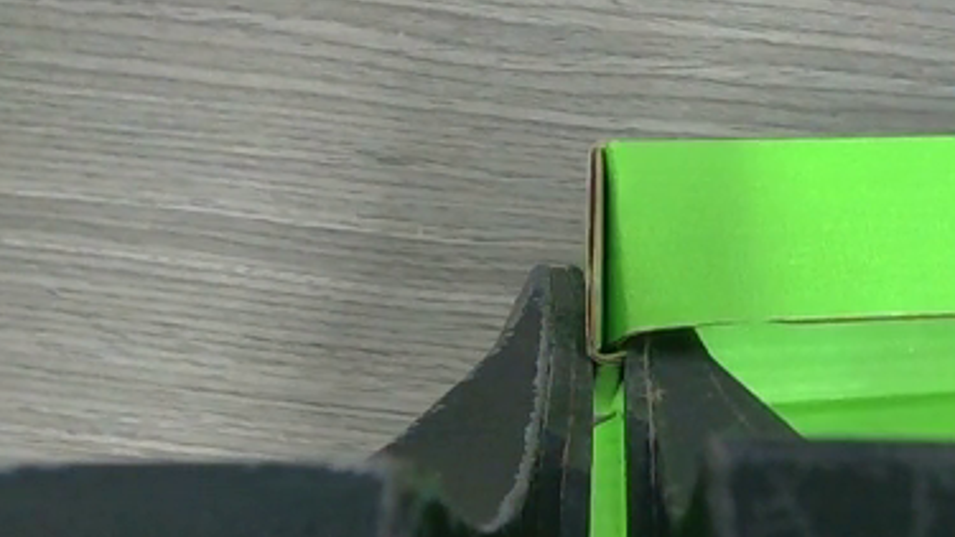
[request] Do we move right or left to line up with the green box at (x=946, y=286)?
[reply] right
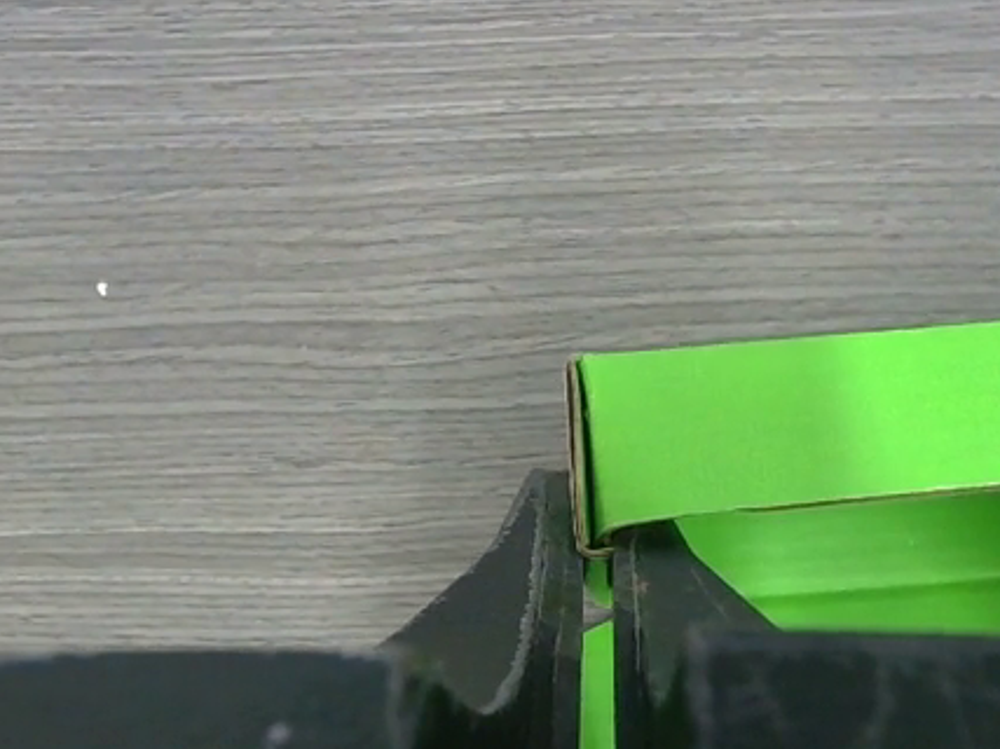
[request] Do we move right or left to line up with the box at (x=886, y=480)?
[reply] right
